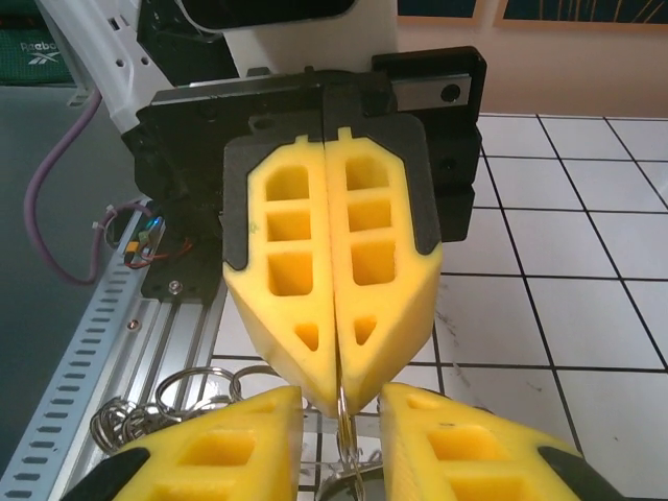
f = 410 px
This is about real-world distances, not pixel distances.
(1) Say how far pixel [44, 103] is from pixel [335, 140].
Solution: Around 28.0 in.
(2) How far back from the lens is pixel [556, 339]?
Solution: Around 14.7 in.
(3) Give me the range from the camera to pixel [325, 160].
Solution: Around 4.1 in.
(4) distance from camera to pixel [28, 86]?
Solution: Around 25.8 in.
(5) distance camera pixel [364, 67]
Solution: Around 5.1 in.
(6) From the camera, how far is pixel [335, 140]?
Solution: Around 4.2 in.
